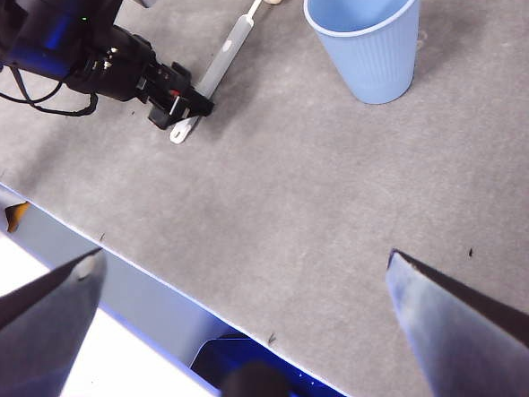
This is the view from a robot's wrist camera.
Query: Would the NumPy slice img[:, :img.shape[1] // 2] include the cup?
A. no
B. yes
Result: A
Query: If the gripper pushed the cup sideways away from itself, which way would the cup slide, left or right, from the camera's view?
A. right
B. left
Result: A
